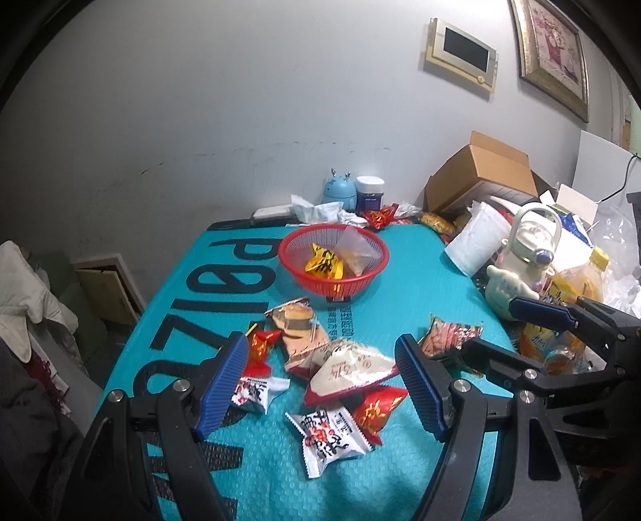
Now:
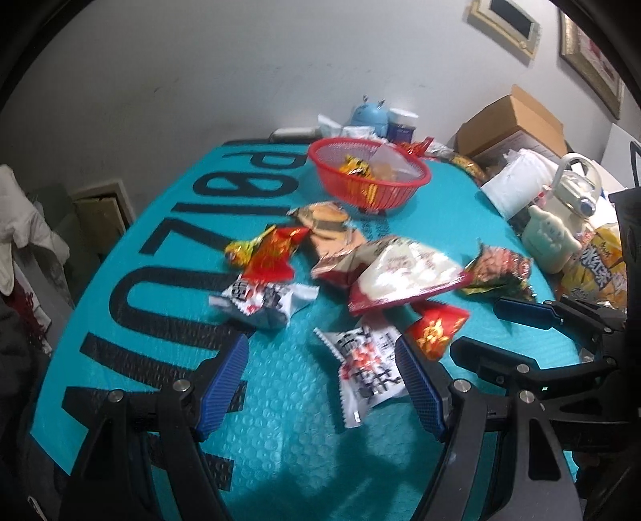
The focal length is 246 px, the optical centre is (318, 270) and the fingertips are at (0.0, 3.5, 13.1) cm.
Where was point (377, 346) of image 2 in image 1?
[331, 422]
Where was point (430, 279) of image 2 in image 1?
[367, 375]
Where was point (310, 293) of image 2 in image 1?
[283, 383]
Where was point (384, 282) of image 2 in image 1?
[330, 381]
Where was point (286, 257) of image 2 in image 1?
[264, 357]
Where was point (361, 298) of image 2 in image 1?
[312, 396]
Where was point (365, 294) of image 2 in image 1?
[316, 392]
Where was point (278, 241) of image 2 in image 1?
[257, 344]
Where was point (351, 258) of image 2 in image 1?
[310, 360]
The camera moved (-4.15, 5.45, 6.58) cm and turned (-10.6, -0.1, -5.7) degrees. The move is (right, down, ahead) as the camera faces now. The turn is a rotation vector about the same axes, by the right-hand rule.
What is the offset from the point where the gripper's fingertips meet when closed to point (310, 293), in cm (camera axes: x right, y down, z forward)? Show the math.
In image 1: (283, 383)
Lens distortion: too large to triangulate
Depth by eye ≈ 20.4 cm
Right of the camera = (x - centre x) * depth / focal length = (310 - 318) * 20.4 / 246 = -0.7 cm
Down from the camera = (y - centre y) * depth / focal length = (293 - 270) * 20.4 / 246 = 1.9 cm
Offset = (right, down, depth) - fingertips = (-0.7, 1.9, 20.4) - (0.0, 3.5, 13.1) = (-0.7, -1.6, 7.3) cm
Is that point where the fingertips would close? no
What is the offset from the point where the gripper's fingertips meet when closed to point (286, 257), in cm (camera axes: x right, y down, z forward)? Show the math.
In image 1: (264, 357)
Lens distortion: too large to triangulate
Depth by eye ≈ 22.0 cm
Right of the camera = (x - centre x) * depth / focal length = (286 - 318) * 22.0 / 246 = -2.9 cm
Down from the camera = (y - centre y) * depth / focal length = (257 - 270) * 22.0 / 246 = -1.2 cm
Offset = (right, down, depth) - fingertips = (-2.9, -1.2, 22.0) - (0.0, 3.5, 13.1) = (-2.9, -4.7, 8.9) cm
Is that point where the fingertips would close? no
